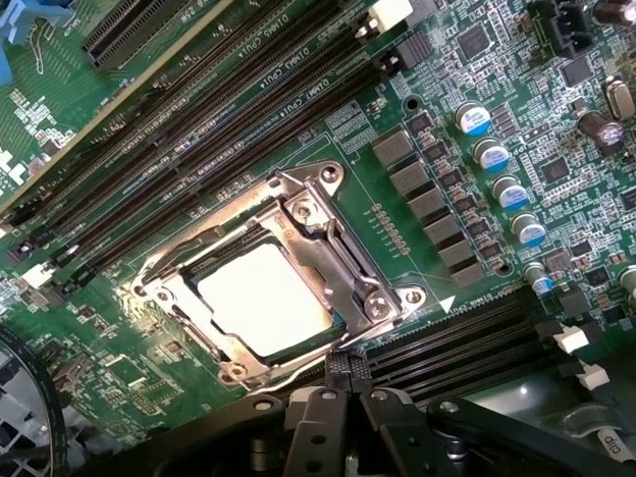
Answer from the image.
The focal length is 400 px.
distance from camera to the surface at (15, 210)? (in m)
0.126 metres
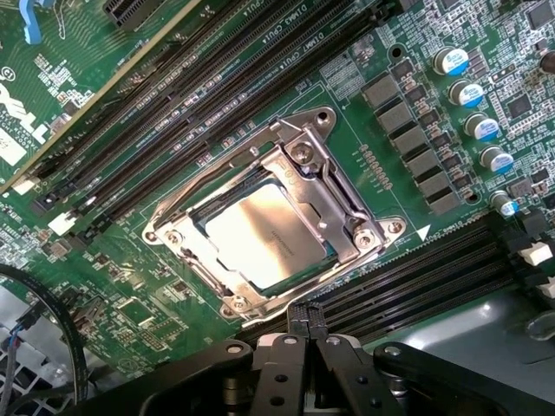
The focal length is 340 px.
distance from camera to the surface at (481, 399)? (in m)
0.075 metres
